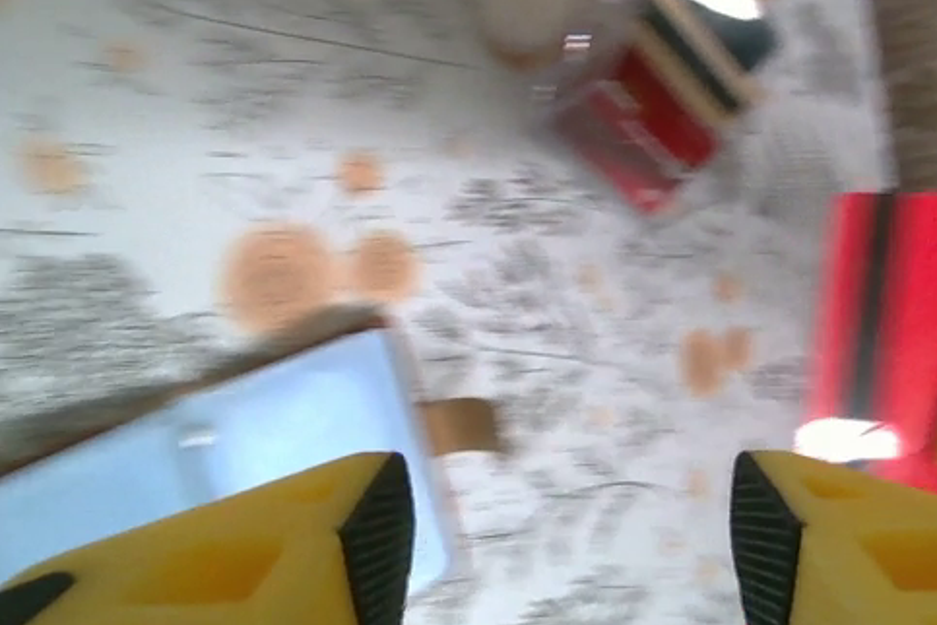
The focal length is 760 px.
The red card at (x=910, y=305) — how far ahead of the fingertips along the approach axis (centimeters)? About 4.9 centimeters
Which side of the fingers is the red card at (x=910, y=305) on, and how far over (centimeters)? Right 6.4 centimeters
